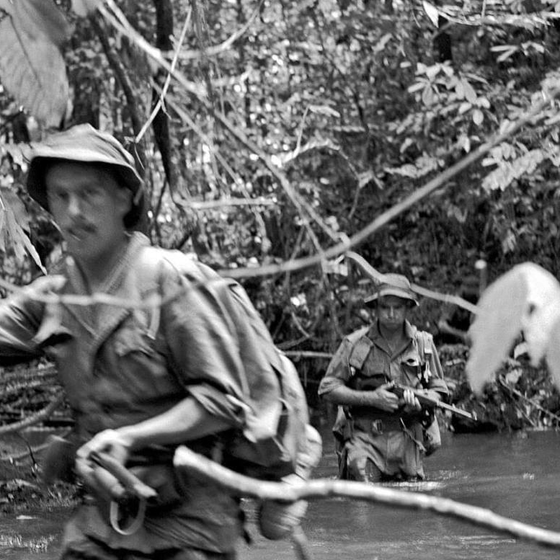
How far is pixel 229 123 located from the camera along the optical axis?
286 centimetres

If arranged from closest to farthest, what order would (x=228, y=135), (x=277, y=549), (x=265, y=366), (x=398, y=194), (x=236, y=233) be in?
1. (x=265, y=366)
2. (x=277, y=549)
3. (x=228, y=135)
4. (x=236, y=233)
5. (x=398, y=194)

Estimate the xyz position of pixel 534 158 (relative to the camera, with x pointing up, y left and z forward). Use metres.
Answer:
(1.08, -2.28, 12.50)

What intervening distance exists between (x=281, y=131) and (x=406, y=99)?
2975mm

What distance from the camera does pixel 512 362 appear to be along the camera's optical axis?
47.9ft

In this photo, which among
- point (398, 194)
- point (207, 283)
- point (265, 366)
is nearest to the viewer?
point (207, 283)

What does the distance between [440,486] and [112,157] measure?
6.55 metres

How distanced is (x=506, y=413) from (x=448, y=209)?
2739 millimetres

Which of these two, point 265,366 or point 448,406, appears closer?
point 265,366

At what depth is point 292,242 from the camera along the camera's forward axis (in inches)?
575

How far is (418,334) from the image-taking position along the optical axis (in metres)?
10.7

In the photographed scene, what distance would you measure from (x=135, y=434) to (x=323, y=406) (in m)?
12.5

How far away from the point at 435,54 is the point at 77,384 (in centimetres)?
1246

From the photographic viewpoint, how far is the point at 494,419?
1468cm

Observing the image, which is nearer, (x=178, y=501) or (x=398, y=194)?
(x=178, y=501)

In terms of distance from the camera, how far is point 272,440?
418 cm

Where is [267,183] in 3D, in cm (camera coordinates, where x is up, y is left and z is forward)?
(95, 12, 1368)

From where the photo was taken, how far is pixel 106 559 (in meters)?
4.33

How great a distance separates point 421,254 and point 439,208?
71 centimetres

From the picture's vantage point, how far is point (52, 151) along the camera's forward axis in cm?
410

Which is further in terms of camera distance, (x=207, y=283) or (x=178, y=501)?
(x=178, y=501)

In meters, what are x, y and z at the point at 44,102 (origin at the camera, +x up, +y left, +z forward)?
(0.34, 0.46, 2.68)

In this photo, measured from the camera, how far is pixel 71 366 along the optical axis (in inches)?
170
